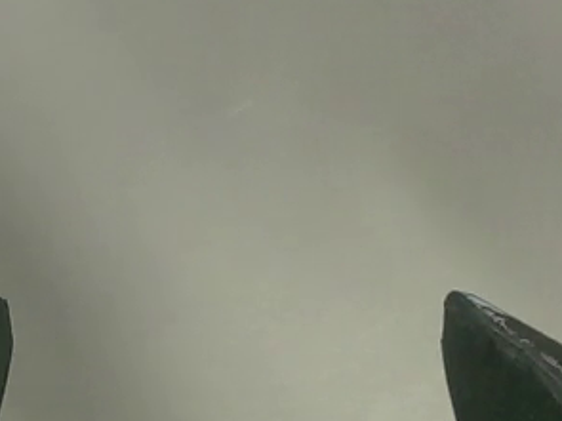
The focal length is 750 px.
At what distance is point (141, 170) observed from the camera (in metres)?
0.284

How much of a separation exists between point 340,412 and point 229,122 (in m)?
0.124

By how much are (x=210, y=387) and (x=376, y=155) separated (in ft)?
0.370

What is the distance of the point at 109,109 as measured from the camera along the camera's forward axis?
28.1cm

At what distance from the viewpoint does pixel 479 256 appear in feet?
0.984

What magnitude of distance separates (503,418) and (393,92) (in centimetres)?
18.7

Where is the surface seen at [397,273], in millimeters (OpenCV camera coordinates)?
(45, 25, 298)

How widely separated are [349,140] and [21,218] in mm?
130

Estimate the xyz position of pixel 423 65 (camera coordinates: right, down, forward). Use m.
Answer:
(0.054, -0.055, 0.289)

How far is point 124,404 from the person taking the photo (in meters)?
0.294

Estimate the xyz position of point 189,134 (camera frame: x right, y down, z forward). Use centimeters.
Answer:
(-3.5, -2.9, 28.4)

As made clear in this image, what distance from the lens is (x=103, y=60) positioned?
278 mm

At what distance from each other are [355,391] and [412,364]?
2.5 cm

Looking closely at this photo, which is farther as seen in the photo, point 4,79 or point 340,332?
point 340,332

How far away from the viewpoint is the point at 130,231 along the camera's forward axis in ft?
0.940

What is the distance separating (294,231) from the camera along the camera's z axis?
0.959ft

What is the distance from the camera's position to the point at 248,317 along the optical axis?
29.5 cm

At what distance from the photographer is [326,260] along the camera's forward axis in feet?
0.967

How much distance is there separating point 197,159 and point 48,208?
6.1 centimetres
